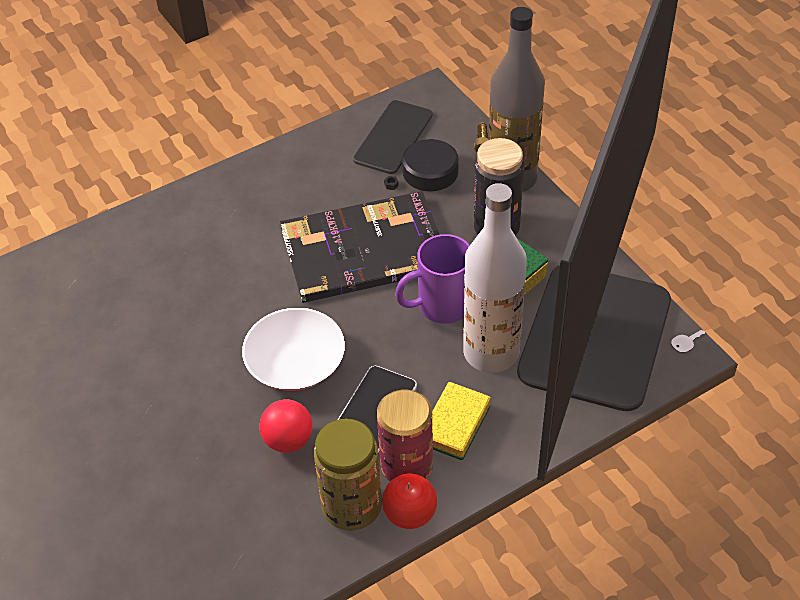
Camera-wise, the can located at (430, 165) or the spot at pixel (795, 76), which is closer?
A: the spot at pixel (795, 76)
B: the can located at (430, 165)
B
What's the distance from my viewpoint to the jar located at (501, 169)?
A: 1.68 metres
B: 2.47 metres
A
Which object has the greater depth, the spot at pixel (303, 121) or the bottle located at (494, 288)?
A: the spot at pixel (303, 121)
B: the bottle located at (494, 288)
A
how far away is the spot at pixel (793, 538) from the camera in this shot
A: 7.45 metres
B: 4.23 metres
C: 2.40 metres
C
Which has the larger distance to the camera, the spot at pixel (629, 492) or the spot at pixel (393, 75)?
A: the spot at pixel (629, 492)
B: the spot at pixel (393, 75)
B
